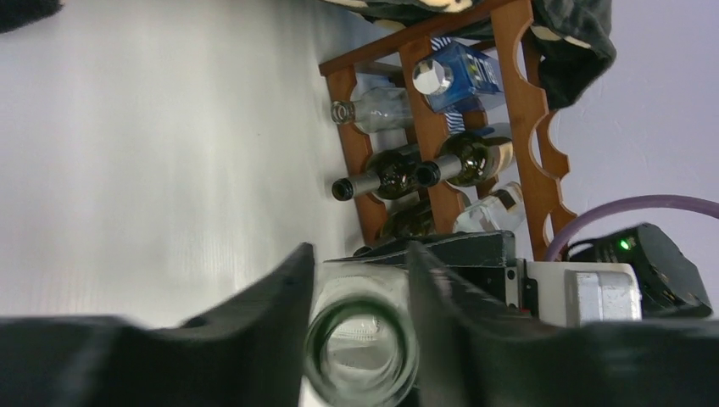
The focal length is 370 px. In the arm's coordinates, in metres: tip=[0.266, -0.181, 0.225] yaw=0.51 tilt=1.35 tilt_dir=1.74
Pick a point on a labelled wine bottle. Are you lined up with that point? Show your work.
Labelled wine bottle: at (387, 180)
Where the gripper would land if lowered straight down: (117, 277)
Offset right in the image ≈ 0.293 m
Offset up in the image ≈ 0.150 m
Image right, in the arm's axes = (cos(yaw), sin(yaw)) = (cos(0.51), sin(0.51)) = (0.873, 0.488)
Image up, in the arm's axes = (-sin(yaw), cos(yaw)) = (-0.488, 0.873)
Move = offset right × image right + offset up × image up = 0.293 × (0.873, 0.488) + 0.150 × (-0.488, 0.873) = (0.183, 0.274) m
New position = tip + move = (0.266, -0.181) + (0.183, 0.274) = (0.449, 0.093) m
Distance to move = √(0.183² + 0.274²) = 0.329 m
Lined up (within 0.02 m)? 0.329 ≥ 0.02, so no
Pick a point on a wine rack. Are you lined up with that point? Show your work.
Wine rack: at (432, 135)
Where the gripper would land if lowered straight down: (117, 277)
Offset right in the image ≈ 0.259 m
Offset up in the image ≈ 0.180 m
Image right, in the arm's axes = (cos(yaw), sin(yaw)) = (cos(0.51), sin(0.51)) = (0.873, 0.488)
Image up, in the arm's axes = (-sin(yaw), cos(yaw)) = (-0.488, 0.873)
Move = offset right × image right + offset up × image up = 0.259 × (0.873, 0.488) + 0.180 × (-0.488, 0.873) = (0.138, 0.284) m
New position = tip + move = (0.266, -0.181) + (0.138, 0.284) = (0.404, 0.103) m
Distance to move = √(0.138² + 0.284²) = 0.316 m
Lined up (within 0.02 m)? 0.316 ≥ 0.02, so no
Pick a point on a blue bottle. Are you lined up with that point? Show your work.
Blue bottle: at (455, 75)
Where the gripper would land if lowered straight down: (117, 277)
Offset right in the image ≈ 0.204 m
Offset up in the image ≈ 0.211 m
Image right, in the arm's axes = (cos(yaw), sin(yaw)) = (cos(0.51), sin(0.51)) = (0.873, 0.488)
Image up, in the arm's axes = (-sin(yaw), cos(yaw)) = (-0.488, 0.873)
Move = offset right × image right + offset up × image up = 0.204 × (0.873, 0.488) + 0.211 × (-0.488, 0.873) = (0.075, 0.284) m
New position = tip + move = (0.266, -0.181) + (0.075, 0.284) = (0.341, 0.103) m
Distance to move = √(0.075² + 0.284²) = 0.294 m
Lined up (within 0.02 m)? 0.294 ≥ 0.02, so no
